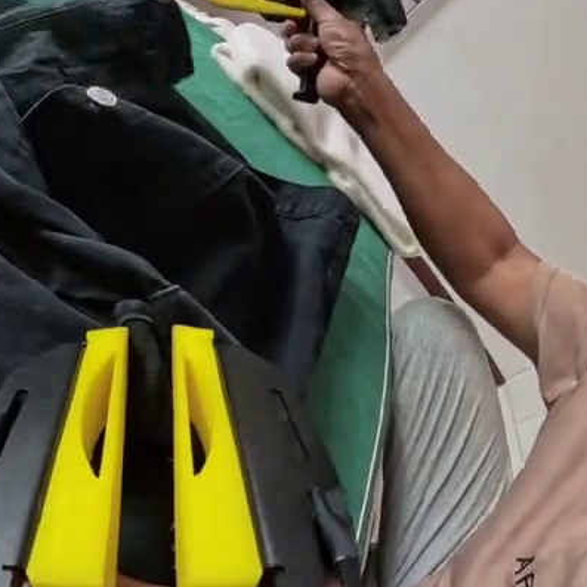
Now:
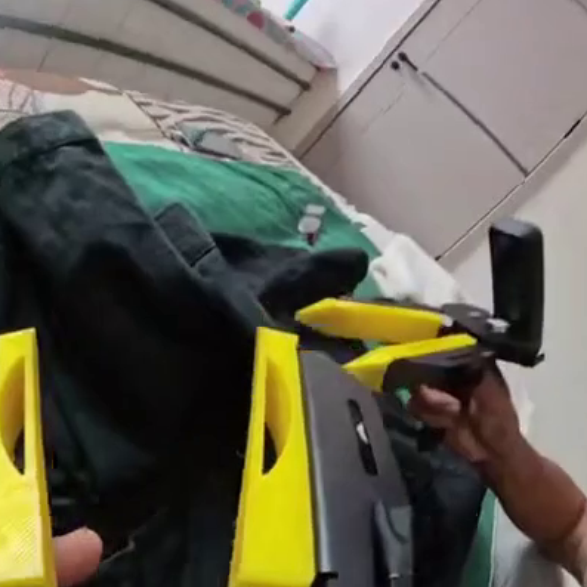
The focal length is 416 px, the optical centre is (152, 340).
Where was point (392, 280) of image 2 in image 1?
[236, 59]
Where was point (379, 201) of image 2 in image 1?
hidden
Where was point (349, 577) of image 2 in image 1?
on the gripper
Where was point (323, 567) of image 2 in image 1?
on the gripper
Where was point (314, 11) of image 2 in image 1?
out of view
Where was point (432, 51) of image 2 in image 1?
out of view
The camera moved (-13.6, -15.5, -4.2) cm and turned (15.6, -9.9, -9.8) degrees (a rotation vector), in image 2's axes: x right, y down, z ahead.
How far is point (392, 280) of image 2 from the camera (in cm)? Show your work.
In image 1: (236, 59)
Lens distortion: too large to triangulate
Depth ≈ 71.6 cm
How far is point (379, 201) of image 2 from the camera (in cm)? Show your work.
In image 1: hidden, so can't triangulate
Depth ≈ 213.8 cm
